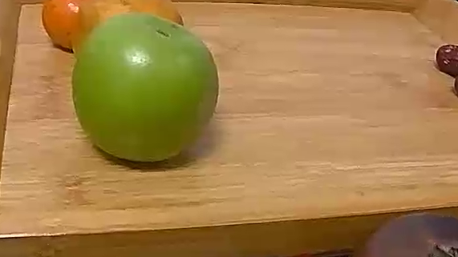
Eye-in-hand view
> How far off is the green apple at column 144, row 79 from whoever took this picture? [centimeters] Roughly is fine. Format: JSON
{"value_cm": 22}
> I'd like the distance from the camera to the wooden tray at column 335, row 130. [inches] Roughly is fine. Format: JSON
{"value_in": 11}
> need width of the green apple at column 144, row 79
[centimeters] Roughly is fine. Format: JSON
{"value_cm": 6}
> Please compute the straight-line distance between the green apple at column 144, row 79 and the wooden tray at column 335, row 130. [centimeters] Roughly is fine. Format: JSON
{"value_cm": 11}
